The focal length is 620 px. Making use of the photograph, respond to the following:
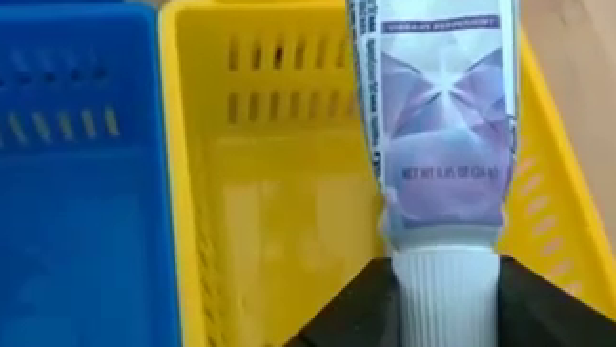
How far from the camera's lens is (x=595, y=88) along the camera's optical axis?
0.26m

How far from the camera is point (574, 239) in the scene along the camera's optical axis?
16.6 cm

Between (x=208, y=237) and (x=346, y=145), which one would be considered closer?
(x=208, y=237)

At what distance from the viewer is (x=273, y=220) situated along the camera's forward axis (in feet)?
0.71

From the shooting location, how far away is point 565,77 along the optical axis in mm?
265

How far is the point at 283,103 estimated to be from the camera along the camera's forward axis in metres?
0.22

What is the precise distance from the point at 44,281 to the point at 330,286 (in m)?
0.09

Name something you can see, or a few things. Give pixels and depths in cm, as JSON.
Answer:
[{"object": "yellow tray", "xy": [233, 212], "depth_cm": 21.5}, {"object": "toothpaste tube", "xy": [433, 40], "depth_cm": 10.0}]

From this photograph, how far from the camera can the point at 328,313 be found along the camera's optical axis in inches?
3.21

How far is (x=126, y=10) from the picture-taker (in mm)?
178

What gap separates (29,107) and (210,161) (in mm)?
58

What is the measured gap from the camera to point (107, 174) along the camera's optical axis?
0.22 meters

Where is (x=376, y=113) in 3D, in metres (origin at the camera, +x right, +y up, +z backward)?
(0.011, 0.010, -0.100)

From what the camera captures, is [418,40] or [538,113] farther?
[538,113]

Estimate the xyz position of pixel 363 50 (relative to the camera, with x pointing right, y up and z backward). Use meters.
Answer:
(0.009, 0.021, -0.103)

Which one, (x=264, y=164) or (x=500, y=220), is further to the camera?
(x=264, y=164)

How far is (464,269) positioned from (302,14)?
11.8 cm

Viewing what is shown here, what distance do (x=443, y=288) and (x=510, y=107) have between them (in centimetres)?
3.1
